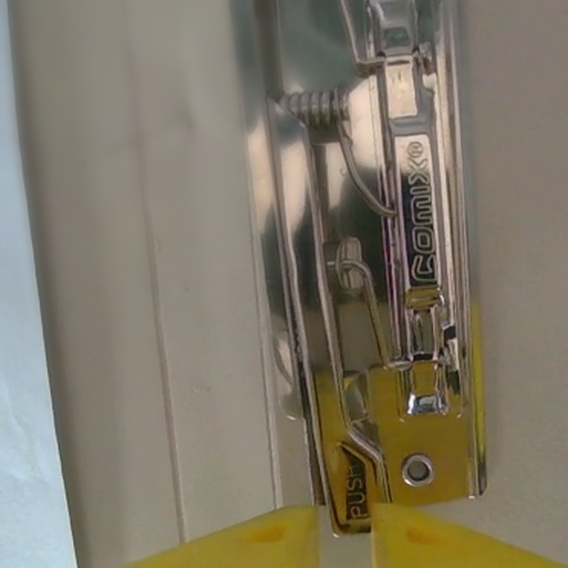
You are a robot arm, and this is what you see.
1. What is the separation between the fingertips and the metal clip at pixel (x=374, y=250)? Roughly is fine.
Roughly 2 inches.
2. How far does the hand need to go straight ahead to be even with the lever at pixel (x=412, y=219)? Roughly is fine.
Roughly 1 inch.
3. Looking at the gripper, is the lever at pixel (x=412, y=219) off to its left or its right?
Right.
